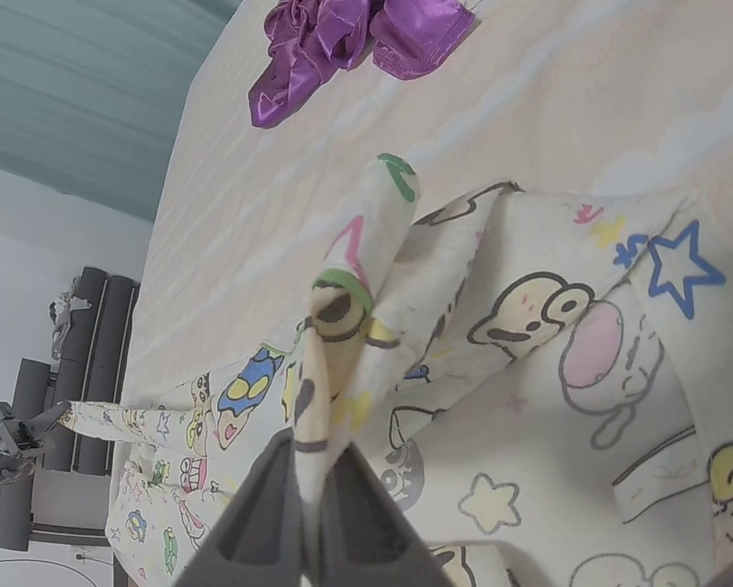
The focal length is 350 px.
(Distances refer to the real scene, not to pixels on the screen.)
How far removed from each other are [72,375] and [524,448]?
2142 mm

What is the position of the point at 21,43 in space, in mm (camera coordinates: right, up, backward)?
(-1519, 1100, -830)

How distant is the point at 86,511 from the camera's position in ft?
4.71

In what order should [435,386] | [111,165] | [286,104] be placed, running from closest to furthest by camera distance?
[435,386] → [286,104] → [111,165]

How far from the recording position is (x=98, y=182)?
5.627 ft

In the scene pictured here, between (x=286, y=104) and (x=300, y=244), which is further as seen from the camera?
(x=286, y=104)

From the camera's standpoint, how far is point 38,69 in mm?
981

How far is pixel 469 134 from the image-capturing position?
165mm

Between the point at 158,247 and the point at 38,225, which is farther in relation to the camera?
the point at 38,225

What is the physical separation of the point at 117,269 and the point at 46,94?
1175 millimetres

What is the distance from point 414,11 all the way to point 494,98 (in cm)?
9.2

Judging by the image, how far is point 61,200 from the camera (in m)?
1.67

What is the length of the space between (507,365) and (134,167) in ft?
7.44

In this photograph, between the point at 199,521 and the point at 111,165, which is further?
the point at 111,165

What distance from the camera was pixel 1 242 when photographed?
53.68 inches

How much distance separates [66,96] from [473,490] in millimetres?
2113

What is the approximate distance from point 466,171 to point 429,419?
111 mm

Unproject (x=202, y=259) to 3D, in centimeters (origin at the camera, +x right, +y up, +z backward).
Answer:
(-20.2, 4.0, -40.1)

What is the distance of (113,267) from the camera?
1.89 m

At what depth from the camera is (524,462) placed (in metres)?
0.12

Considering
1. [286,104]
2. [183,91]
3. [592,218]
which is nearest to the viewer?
[592,218]

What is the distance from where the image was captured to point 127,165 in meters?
1.68

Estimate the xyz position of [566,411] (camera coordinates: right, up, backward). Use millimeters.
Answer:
(67, -40, -111)
